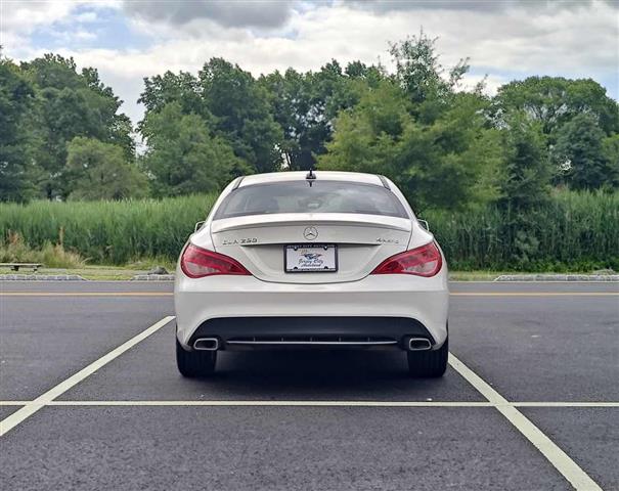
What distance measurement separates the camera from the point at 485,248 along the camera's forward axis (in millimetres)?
24859

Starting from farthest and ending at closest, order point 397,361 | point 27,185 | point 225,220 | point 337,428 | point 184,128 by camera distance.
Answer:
point 184,128, point 27,185, point 397,361, point 225,220, point 337,428

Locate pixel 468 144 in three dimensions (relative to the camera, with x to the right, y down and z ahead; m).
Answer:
(4.68, -2.98, 25.05)

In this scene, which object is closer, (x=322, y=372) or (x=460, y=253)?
(x=322, y=372)

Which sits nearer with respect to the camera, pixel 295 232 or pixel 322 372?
pixel 295 232

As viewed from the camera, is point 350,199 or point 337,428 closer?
point 337,428

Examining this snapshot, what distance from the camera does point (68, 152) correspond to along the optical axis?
6744cm

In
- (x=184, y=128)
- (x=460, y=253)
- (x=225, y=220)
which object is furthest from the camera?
(x=184, y=128)

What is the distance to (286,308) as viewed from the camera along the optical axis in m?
5.70

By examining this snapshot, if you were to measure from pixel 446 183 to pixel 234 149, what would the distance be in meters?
53.5

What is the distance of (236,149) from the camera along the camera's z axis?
76.8 metres

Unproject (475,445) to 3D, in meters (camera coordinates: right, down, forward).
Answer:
(0.90, 1.09, 4.62)

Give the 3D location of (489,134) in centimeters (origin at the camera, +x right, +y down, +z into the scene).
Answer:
(530, -326, 2494)

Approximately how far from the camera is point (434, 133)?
24.6 m

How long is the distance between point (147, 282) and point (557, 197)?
554 inches

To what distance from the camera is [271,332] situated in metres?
5.71

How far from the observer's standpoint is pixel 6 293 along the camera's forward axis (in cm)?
1405

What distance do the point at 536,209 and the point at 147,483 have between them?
23089 millimetres

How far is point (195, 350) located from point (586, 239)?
2113 centimetres

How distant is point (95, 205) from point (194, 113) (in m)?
51.5

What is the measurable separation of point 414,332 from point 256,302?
1103 millimetres

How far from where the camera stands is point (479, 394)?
602 cm

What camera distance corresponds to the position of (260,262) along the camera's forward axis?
581 cm
